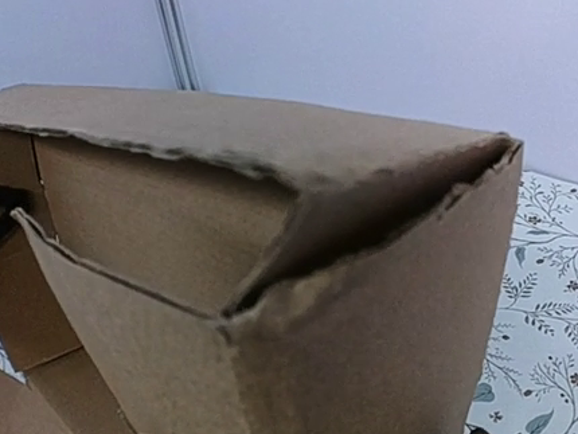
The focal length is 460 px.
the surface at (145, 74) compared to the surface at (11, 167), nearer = The surface at (11, 167)
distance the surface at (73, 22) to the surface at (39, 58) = 84mm
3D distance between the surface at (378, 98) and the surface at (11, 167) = 544mm
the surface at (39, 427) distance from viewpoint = 244mm
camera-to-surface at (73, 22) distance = 656mm
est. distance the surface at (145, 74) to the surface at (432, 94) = 528mm
